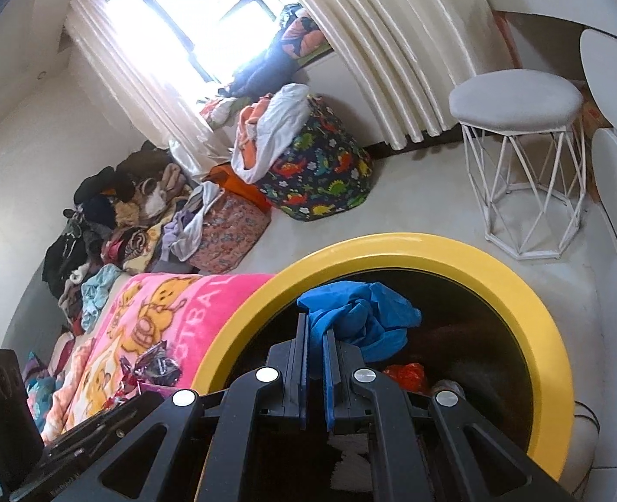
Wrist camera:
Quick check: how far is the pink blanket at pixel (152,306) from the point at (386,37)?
1131 millimetres

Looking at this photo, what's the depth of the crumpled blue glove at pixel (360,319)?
120 millimetres

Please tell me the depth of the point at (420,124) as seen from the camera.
1003 millimetres

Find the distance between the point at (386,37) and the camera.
733 millimetres

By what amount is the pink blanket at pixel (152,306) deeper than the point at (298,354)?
357 millimetres

